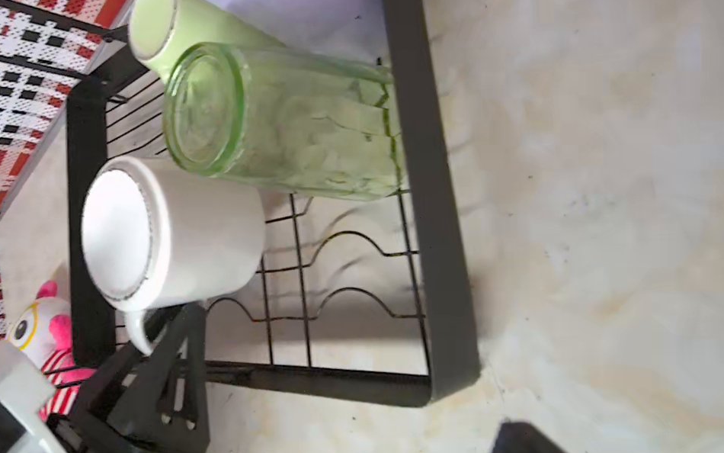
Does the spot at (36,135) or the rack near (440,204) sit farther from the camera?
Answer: the spot at (36,135)
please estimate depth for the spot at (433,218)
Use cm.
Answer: 30 cm
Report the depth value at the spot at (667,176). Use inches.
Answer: 11 in
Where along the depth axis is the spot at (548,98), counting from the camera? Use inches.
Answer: 12 in
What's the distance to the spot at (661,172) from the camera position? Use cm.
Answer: 29 cm
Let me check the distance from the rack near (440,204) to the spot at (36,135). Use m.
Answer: 0.73 m
